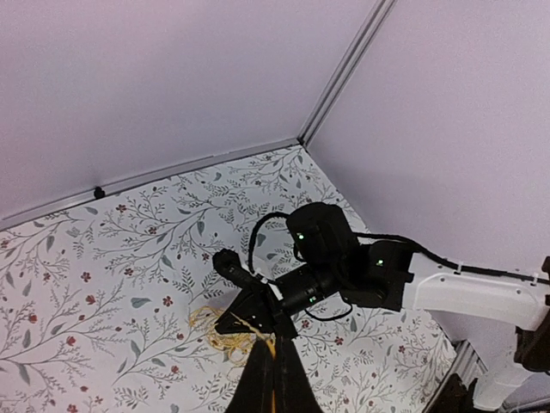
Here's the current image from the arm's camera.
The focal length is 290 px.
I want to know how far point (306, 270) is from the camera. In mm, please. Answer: It's about 379 mm away.
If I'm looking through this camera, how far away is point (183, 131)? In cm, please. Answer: 54.4 cm, roughly.
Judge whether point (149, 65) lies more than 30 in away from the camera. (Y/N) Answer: N
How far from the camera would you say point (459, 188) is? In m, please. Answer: About 0.547 m from the camera.
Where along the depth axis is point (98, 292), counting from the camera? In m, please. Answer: Somewhere near 0.392 m.
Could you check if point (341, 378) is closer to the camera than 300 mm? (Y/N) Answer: N
